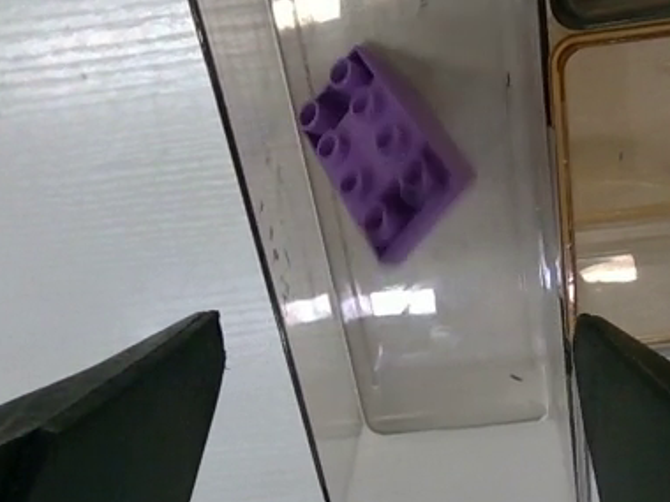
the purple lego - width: 0.034 meters
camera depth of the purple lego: 0.191 meters
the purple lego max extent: 0.052 meters
